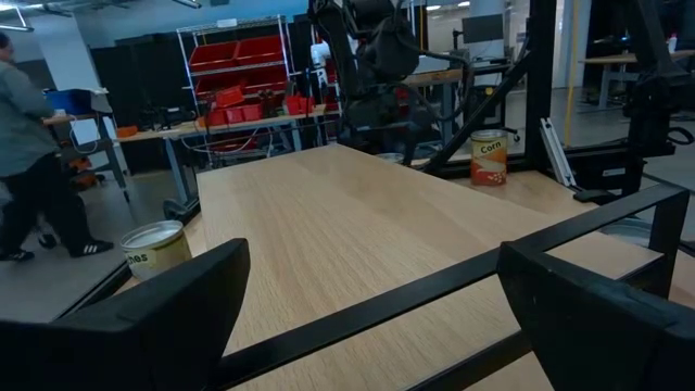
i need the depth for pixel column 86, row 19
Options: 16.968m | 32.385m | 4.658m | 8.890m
4.658m
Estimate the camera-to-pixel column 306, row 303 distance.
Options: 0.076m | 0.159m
0.159m
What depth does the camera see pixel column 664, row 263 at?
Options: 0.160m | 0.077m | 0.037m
0.160m
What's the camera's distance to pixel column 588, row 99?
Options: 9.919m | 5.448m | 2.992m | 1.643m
5.448m
